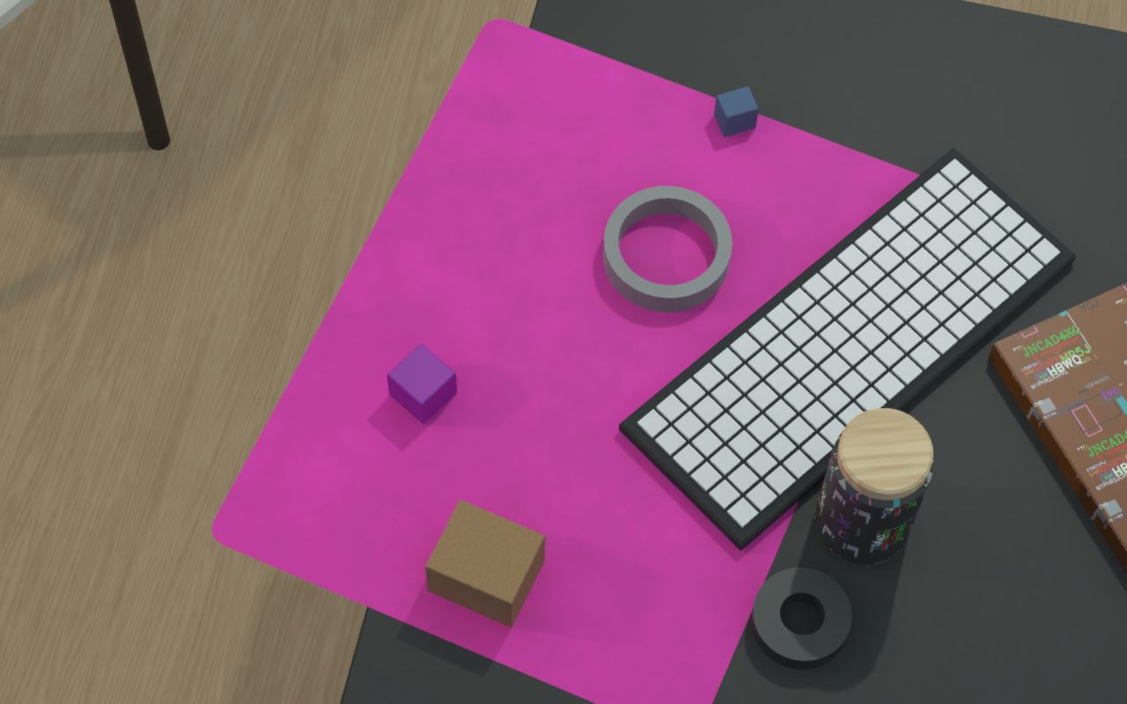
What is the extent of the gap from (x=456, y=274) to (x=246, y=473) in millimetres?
225

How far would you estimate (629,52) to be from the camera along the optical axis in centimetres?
190.7

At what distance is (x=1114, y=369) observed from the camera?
5.778ft

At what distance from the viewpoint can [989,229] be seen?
1.82 m

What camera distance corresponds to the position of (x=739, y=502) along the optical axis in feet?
5.63

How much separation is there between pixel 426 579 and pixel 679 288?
299 mm

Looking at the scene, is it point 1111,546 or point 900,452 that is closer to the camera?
point 900,452

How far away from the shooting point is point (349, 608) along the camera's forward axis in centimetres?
264.0

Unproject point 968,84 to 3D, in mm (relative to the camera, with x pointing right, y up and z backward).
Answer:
(325, 215, -1899)

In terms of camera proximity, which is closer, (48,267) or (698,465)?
(698,465)

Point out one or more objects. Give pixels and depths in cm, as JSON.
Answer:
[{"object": "jar", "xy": [874, 486], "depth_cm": 159.8}, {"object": "cube", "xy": [422, 384], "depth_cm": 173.2}]

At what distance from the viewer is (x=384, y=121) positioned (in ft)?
9.59

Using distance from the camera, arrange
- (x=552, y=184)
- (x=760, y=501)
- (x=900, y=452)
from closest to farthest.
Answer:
(x=900, y=452) → (x=760, y=501) → (x=552, y=184)

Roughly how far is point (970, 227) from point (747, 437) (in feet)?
0.83

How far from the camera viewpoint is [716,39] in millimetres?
1914

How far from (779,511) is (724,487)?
44mm

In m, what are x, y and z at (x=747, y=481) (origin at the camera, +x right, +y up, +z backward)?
(0.134, -0.094, -1.723)

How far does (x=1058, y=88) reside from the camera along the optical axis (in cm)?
189.8
